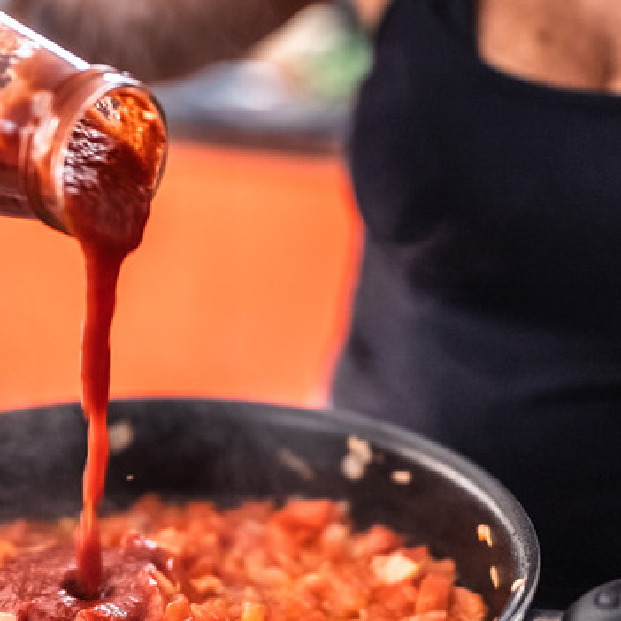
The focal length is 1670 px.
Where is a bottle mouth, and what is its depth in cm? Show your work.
Position in the image: (66, 121)
Edge pixels: (29, 200), (137, 80)
Span in the image = √((137 − 29)² + (200 − 80)²) = 161 px
True span ≈ 4.5 cm
Depth = focal length × true span ÷ span in the image = 1670 × 4.5 ÷ 161 = 46.7 cm
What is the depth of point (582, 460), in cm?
69.5
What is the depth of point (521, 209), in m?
0.682
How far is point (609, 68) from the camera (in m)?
0.702
